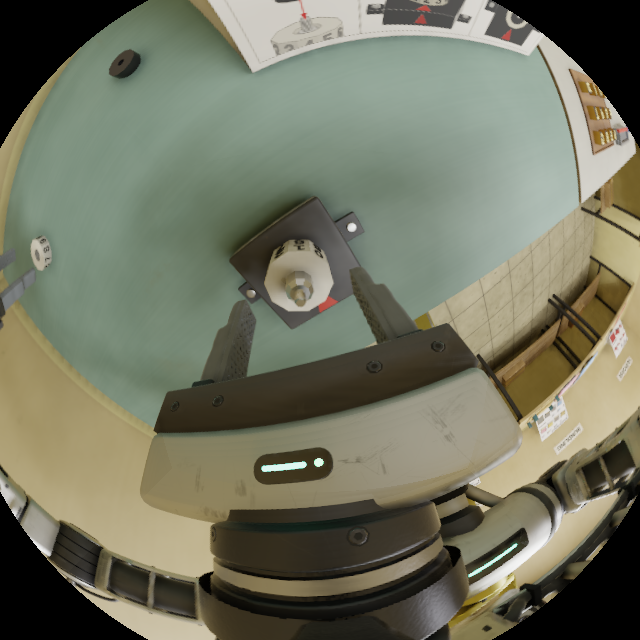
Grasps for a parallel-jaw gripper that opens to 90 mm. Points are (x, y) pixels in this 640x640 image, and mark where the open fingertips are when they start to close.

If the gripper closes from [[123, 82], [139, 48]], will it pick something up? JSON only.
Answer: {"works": true}

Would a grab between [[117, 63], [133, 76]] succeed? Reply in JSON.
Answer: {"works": true}

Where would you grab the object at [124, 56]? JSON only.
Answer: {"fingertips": [[112, 86], [145, 46]]}

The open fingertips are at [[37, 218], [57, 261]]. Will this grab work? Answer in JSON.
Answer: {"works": false, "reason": "slips"}

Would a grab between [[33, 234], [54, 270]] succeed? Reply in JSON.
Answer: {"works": true}

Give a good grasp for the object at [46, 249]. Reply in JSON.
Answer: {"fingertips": [[38, 230], [49, 272]]}

